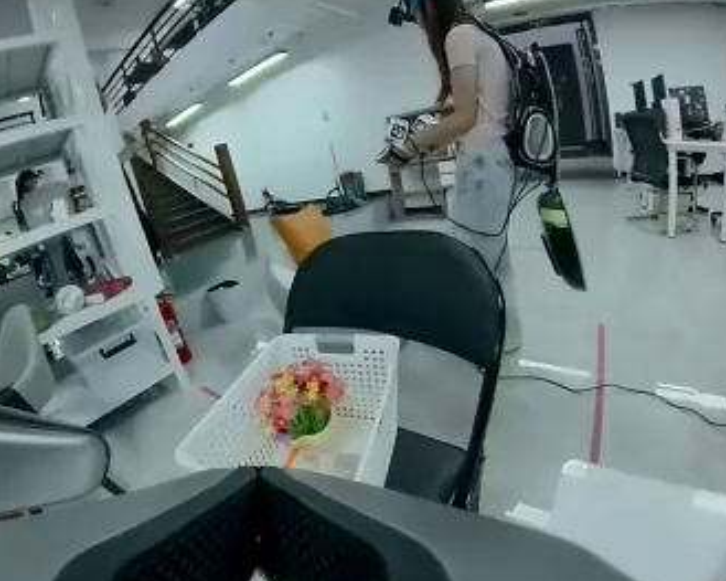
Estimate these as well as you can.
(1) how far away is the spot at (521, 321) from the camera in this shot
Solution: 1755 mm
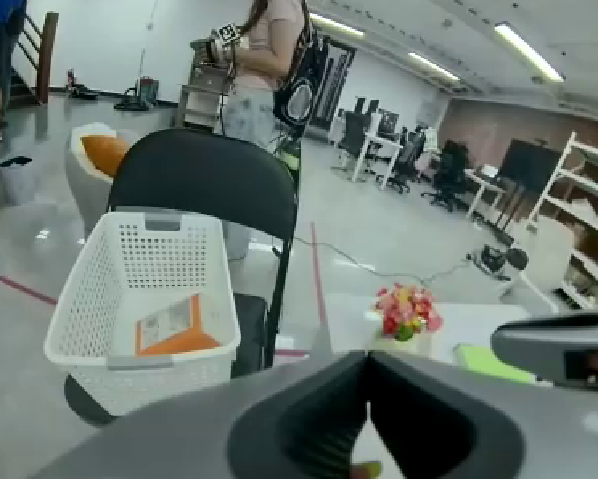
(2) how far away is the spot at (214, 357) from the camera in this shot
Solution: 296 mm
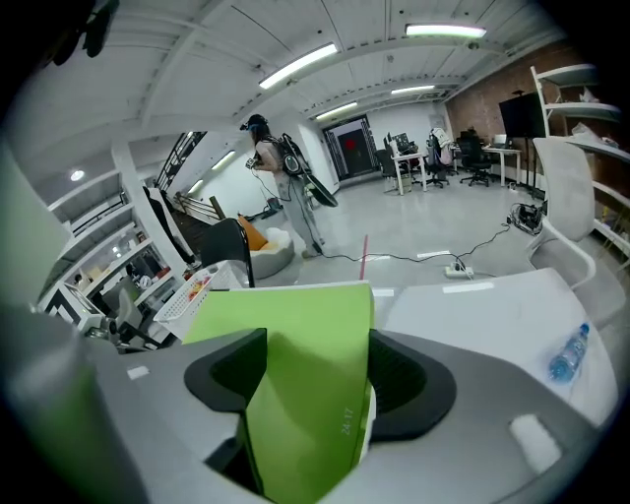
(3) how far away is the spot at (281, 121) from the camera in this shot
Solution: 3177 mm
